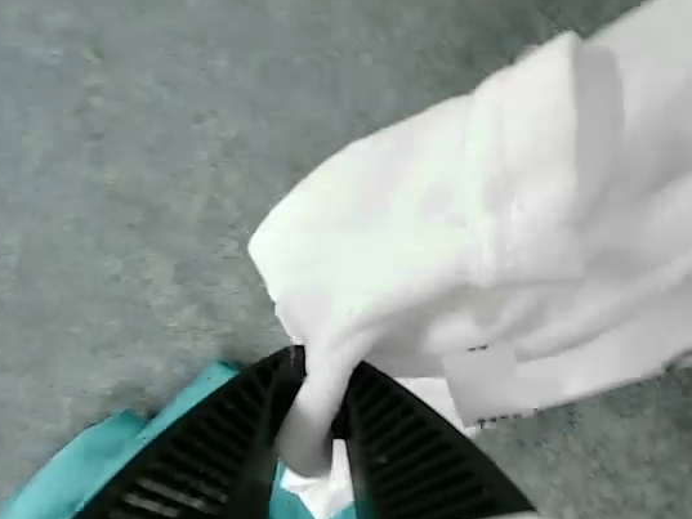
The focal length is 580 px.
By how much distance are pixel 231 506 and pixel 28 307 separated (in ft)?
1.140

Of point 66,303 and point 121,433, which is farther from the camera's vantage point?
point 66,303

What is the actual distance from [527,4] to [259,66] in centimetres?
13.8

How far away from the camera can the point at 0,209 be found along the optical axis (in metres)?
0.382

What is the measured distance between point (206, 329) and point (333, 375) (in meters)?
0.225

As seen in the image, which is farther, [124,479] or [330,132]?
[330,132]

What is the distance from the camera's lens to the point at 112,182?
35.2 centimetres

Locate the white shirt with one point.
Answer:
(507, 223)

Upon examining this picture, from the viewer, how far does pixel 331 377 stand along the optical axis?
0.123 metres

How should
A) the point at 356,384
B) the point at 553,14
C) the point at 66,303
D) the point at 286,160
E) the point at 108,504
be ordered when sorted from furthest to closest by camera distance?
the point at 66,303 > the point at 286,160 > the point at 553,14 > the point at 356,384 > the point at 108,504

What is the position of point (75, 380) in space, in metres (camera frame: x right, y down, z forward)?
(-0.170, 0.076, 0.366)

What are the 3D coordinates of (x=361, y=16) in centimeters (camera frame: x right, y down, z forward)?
(0.8, -12.3, 30.0)

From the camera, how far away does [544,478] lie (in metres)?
0.279

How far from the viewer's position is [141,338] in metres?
0.349

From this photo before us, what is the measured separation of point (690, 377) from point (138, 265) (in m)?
0.292

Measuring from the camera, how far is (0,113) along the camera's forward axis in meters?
0.379

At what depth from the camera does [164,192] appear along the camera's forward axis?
341 mm

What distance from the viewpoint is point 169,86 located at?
13.31 inches
